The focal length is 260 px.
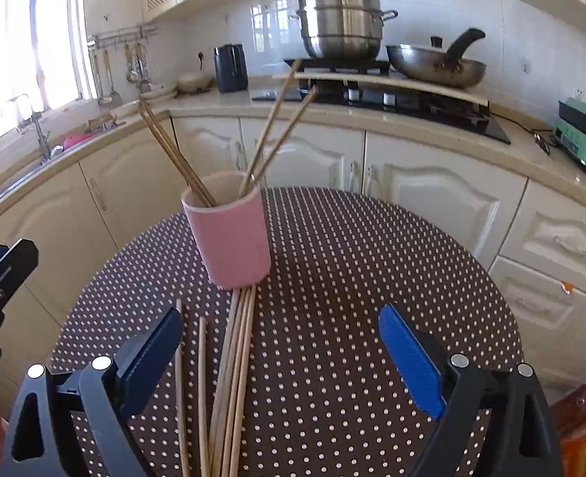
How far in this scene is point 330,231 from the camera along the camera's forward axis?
371mm

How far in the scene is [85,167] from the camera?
0.700 m

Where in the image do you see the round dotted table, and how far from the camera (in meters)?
(365, 270), 0.309 meters

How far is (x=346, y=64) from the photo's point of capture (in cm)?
66.0

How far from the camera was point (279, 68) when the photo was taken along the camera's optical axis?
118.3cm

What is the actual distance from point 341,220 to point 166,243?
0.872 ft

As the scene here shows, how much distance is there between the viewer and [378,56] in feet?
2.701

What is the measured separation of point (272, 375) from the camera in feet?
0.708

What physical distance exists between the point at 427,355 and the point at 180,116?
1.100 meters

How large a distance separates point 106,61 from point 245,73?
858mm

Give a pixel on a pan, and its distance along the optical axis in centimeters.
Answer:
[434, 64], 49.3 centimeters

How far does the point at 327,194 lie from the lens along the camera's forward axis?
0.448m

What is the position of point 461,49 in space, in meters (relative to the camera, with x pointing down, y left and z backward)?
(-0.408, -0.377, -0.379)

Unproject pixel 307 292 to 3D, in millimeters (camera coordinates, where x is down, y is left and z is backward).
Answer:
(60, -17, -290)

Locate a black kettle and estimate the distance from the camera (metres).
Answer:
(230, 69), 0.960 metres

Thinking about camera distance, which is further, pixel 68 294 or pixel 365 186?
pixel 68 294

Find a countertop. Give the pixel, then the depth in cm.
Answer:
(408, 120), 52.1 cm

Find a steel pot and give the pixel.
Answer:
(339,22)

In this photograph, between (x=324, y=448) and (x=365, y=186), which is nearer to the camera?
(x=324, y=448)

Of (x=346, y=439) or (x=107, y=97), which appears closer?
(x=346, y=439)

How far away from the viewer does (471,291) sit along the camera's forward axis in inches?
10.44

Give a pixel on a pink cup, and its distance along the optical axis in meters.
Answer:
(232, 240), 0.256 meters

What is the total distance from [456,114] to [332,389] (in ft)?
2.479
